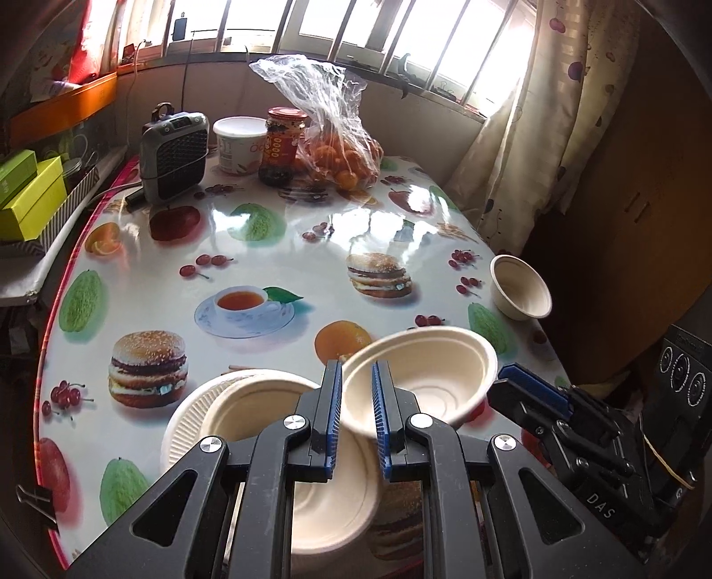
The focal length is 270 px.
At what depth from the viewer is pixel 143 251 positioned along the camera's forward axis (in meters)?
0.277

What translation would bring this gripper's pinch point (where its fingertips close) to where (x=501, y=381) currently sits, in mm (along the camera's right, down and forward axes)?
(82, 10, 0)

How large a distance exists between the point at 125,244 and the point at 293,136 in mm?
304

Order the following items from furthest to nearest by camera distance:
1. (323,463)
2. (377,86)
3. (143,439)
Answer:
(377,86) > (143,439) > (323,463)

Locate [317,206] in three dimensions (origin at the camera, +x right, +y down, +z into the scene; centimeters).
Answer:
(-6.1, -15.3, 43.4)

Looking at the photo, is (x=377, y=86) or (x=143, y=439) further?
(x=377, y=86)

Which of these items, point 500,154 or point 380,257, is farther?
point 500,154

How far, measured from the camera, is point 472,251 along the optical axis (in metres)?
0.484

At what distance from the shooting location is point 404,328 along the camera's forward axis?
12.97 inches

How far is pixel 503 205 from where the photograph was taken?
23.73 inches

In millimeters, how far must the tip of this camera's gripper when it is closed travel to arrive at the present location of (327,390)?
34

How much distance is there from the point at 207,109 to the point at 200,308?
548 millimetres

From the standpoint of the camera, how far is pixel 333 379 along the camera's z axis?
0.345 feet

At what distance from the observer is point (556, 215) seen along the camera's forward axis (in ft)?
2.746

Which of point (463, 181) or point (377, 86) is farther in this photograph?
point (463, 181)

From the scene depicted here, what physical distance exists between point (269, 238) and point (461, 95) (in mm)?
757

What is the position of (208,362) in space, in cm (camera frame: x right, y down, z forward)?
(-14.0, 6.0, 23.3)

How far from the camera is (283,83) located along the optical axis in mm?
364

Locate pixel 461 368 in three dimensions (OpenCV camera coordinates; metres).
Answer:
(0.074, 0.047, 0.174)

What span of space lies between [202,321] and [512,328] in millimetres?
438

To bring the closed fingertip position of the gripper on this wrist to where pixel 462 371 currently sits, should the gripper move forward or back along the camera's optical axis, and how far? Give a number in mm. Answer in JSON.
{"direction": "forward", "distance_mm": 43}

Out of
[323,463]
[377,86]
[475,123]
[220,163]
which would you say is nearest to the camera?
[323,463]

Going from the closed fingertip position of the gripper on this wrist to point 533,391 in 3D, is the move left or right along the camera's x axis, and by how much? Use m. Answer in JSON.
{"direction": "right", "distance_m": 0.113}

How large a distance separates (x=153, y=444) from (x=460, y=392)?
0.257 meters

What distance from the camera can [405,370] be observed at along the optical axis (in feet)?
0.585

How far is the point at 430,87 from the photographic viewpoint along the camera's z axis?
58.0cm

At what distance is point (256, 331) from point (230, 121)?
0.404m
